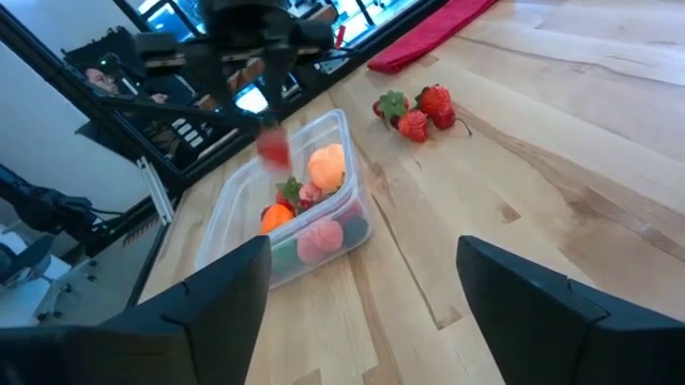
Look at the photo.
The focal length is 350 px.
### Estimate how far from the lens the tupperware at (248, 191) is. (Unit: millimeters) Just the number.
442

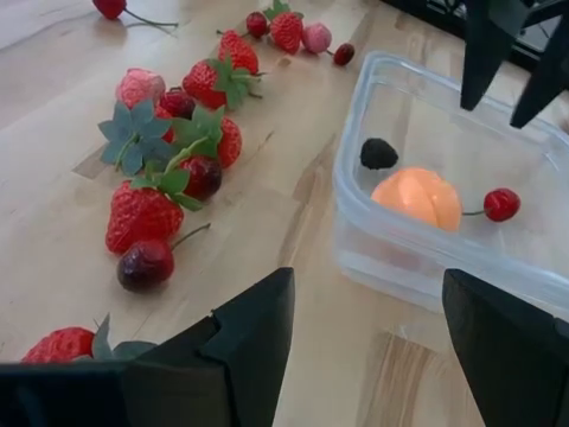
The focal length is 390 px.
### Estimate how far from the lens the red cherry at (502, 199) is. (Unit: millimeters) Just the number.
287

